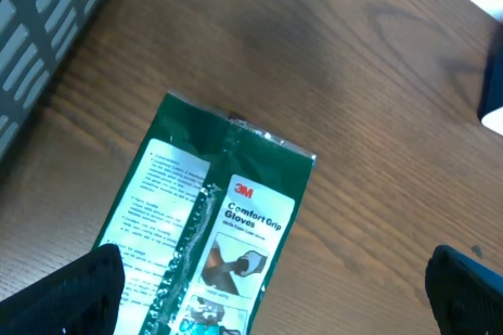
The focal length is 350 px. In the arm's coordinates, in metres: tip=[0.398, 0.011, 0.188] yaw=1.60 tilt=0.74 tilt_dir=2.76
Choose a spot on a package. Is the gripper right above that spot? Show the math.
Package: pixel (201, 217)
Going straight down, the gripper lands at: (187, 232)
Error right in the picture ≈ 0.009 m
Error up in the picture ≈ 0.011 m
Picture right, in the arm's axes = (cos(yaw), sin(yaw)) = (cos(1.60), sin(1.60)) = (-0.029, 1.000)
Picture up, in the arm's axes = (-sin(yaw), cos(yaw)) = (-1.000, -0.029)
Move = error right · picture right + error up · picture up = 0.009 · (-0.029, 1.000) + 0.011 · (-1.000, -0.029) = (-0.011, 0.009) m
New position = tip + move = (0.398, 0.011) + (-0.011, 0.009) = (0.387, 0.020) m
Length of the move = √((-0.011)² + 0.009²) = 0.014 m
Lined up (within 0.02 m)? 0.014 < 0.02, so yes
